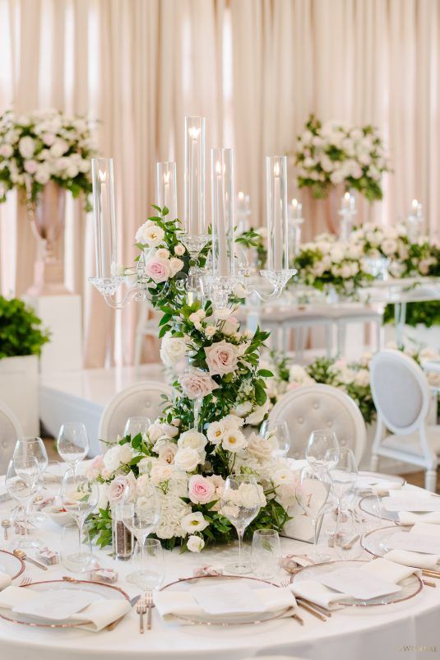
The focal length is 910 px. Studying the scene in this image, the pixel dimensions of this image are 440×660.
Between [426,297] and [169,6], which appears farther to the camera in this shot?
[169,6]

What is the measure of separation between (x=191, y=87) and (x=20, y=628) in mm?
6806

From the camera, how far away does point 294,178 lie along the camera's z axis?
344 inches

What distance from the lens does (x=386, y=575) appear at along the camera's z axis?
2062 mm

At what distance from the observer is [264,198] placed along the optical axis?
28.1 feet

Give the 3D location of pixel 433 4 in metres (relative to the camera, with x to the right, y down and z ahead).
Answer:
(2.27, -3.46, 9.73)

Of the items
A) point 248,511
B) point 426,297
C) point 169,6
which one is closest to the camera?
point 248,511

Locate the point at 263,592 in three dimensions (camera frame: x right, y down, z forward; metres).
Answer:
(0.09, 0.56, 1.96)

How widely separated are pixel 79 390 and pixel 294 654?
4.64 metres

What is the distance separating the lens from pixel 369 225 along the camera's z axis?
6496 millimetres

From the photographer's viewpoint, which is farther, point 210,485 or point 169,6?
point 169,6

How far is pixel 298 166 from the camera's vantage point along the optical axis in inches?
334

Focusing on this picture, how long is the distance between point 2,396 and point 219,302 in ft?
12.9

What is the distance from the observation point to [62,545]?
226 cm

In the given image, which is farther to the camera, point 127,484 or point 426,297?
point 426,297

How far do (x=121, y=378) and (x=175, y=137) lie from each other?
90.2 inches

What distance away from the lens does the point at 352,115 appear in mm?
9094

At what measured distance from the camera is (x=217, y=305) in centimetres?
233

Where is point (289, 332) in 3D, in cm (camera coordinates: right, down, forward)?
(66, 2, 876)

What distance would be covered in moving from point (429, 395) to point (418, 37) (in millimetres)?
6438

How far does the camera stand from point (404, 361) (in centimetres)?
436

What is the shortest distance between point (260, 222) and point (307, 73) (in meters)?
1.55

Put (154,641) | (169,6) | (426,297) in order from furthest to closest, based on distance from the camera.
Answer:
(169,6), (426,297), (154,641)
